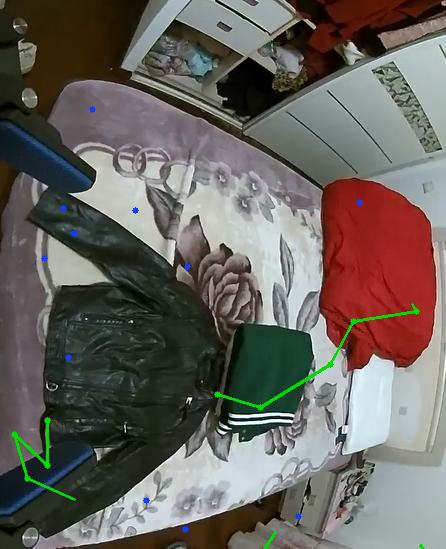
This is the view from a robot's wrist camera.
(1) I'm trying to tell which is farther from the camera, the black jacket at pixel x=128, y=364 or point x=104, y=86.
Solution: point x=104, y=86
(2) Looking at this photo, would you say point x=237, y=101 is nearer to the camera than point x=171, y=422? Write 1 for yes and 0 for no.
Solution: 0
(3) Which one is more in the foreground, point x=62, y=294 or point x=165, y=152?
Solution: point x=62, y=294
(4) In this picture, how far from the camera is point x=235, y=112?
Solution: 1.940m
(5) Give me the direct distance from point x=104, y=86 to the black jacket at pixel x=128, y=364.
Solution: 0.958m
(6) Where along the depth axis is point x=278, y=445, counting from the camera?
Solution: 1.133m
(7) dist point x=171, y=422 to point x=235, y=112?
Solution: 1.969m
